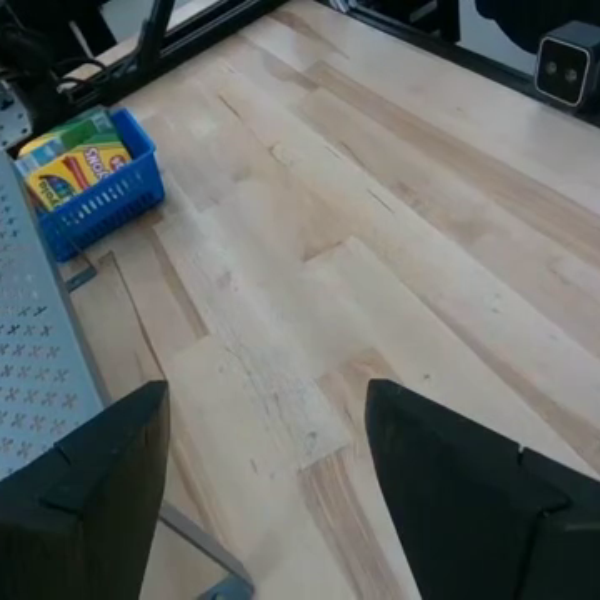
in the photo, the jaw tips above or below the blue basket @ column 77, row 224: below
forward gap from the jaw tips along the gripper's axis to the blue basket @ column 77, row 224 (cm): 39.4
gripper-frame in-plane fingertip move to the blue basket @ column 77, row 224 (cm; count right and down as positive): (-14.3, 4.3)
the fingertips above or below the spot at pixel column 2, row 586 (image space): above
